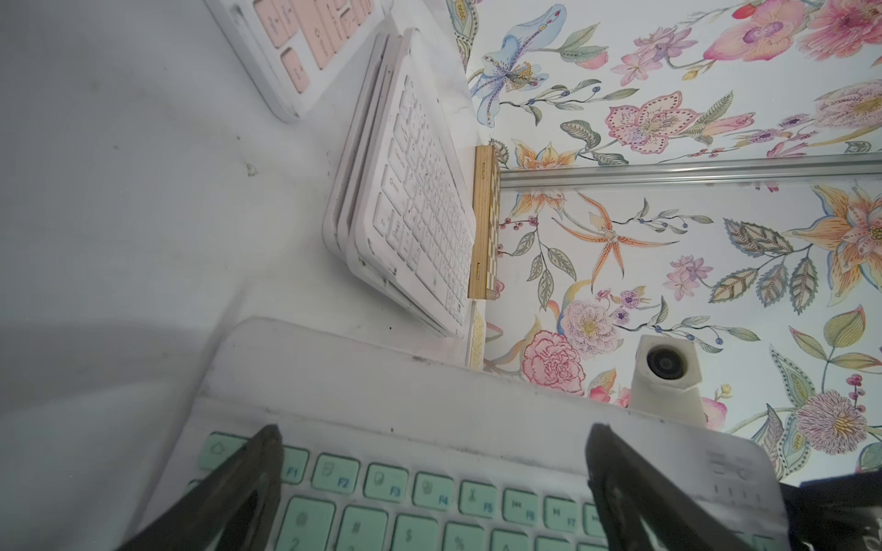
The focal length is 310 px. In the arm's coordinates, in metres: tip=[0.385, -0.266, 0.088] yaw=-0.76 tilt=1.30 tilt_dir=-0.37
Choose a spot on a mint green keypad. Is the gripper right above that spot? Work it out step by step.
Mint green keypad: at (335, 475)
Where the gripper would land: (248, 407)
Gap right in the picture ≈ -0.009 m, ignoring height (the point only appears right of the landing spot because of the viewpoint)
Gap up in the picture ≈ -0.009 m
Picture right, in the arm's axes = (cos(yaw), sin(yaw)) = (cos(-0.76), sin(-0.76)) = (0.725, -0.689)
Picture up, in the arm's axes = (-sin(yaw), cos(yaw)) = (0.689, 0.725)
Move = gap right · picture right + gap up · picture up = -0.009 · (0.725, -0.689) + (-0.009) · (0.689, 0.725) = (-0.013, 0.000) m
New position = tip + move = (0.385, -0.266) + (-0.013, 0.000) = (0.372, -0.266) m
Length of the move = √((-0.013)² + 0.000²) = 0.013 m
Lined up (within 0.02 m)? 0.013 < 0.02, so yes
